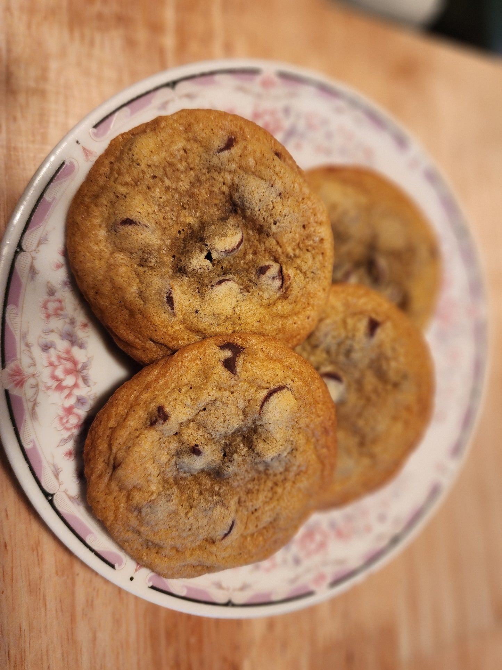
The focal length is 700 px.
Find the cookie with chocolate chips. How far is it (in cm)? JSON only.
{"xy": [199, 236], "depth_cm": 22.9}
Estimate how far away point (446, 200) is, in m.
0.32
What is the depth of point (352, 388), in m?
0.27
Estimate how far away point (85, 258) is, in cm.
22.4
